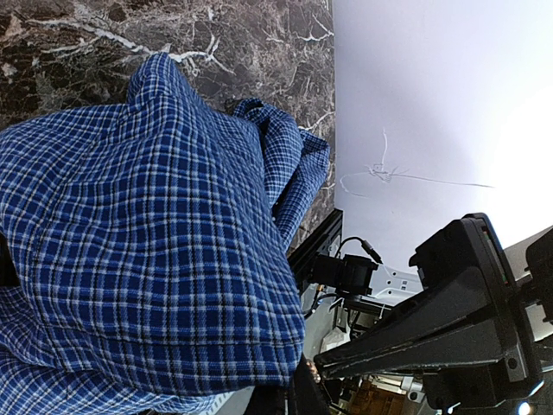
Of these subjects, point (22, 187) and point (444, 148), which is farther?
point (444, 148)

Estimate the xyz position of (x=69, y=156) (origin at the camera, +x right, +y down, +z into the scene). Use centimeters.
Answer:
(-8.7, -2.1, 10.6)

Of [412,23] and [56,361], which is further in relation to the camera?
[412,23]

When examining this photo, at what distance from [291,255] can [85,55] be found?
0.470 m

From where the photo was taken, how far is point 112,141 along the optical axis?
0.383 feet

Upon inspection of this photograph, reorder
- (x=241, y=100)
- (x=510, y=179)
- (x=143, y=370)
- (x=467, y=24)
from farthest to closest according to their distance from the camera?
(x=510, y=179) → (x=467, y=24) → (x=241, y=100) → (x=143, y=370)

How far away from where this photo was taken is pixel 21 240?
0.253 feet

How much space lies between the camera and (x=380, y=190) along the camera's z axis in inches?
27.82

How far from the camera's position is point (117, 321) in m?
0.073

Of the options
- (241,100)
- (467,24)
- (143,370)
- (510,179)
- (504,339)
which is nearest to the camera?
(143,370)

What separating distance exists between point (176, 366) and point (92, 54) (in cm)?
21.2

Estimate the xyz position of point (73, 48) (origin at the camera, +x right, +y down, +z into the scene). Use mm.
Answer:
(-140, -110, 155)

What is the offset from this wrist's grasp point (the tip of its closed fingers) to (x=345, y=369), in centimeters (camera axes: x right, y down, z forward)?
(2.6, 0.9, 0.8)

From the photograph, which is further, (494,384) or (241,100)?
(241,100)

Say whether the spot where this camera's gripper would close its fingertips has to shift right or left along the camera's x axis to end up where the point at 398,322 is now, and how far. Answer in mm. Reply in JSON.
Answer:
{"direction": "right", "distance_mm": 48}

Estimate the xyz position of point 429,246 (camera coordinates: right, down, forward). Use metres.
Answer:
(0.093, 0.024, 0.159)

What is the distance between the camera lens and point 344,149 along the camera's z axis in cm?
70.4

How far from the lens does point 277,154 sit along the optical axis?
0.879ft

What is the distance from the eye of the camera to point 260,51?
1.147 ft

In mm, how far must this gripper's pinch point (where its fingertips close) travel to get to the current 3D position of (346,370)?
29

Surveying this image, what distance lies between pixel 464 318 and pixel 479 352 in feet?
0.055

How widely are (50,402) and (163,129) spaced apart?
13.4cm

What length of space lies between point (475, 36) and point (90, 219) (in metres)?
0.716

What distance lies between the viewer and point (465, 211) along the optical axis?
61.7 centimetres

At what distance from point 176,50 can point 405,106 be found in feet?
1.750

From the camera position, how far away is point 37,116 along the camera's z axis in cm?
14.5

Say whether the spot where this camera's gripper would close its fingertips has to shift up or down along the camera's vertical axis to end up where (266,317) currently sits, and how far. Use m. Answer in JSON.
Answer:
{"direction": "up", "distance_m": 0.023}
